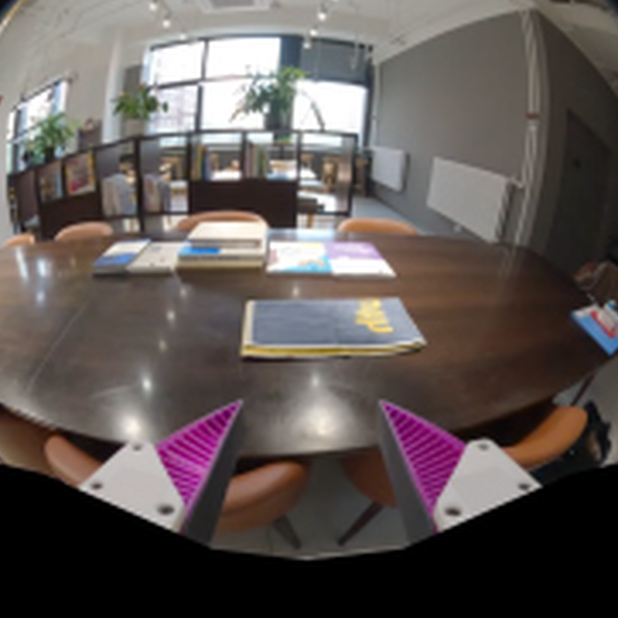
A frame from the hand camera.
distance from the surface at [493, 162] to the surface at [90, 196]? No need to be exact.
3.7 m.
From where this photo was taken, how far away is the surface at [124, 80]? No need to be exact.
3.9 m.
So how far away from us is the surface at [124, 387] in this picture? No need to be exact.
0.4 m.
